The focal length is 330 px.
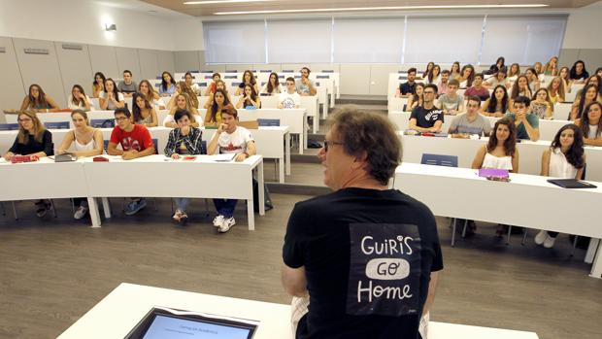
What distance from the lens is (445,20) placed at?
399 inches

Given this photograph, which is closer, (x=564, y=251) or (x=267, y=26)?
(x=564, y=251)

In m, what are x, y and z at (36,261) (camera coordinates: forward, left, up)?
(2.91, 2.34, -0.82)

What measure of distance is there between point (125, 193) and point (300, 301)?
3001 millimetres

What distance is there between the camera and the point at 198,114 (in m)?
4.86

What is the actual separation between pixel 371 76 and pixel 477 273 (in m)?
8.92

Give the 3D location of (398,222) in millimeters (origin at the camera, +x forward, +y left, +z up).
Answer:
(802, -238, -130)

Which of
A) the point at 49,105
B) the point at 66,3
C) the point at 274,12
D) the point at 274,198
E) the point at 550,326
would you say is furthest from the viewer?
the point at 274,12

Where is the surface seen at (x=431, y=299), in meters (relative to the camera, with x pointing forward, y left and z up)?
(0.96, -0.38, -0.38)

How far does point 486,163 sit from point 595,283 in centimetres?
122

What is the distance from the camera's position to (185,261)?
114 inches

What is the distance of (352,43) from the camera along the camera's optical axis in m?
10.9

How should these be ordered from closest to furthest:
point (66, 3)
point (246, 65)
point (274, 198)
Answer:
point (274, 198)
point (66, 3)
point (246, 65)

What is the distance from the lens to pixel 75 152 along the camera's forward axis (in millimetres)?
3551

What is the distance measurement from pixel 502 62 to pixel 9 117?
10033 millimetres

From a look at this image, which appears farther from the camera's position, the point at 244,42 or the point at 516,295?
the point at 244,42

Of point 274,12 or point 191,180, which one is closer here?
point 191,180

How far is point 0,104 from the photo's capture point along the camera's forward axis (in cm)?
639

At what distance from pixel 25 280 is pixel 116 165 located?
1.20 meters

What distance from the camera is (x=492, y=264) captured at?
283 centimetres

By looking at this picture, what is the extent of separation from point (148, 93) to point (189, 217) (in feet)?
9.69

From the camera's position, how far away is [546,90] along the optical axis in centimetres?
477

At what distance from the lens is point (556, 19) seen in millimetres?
9617
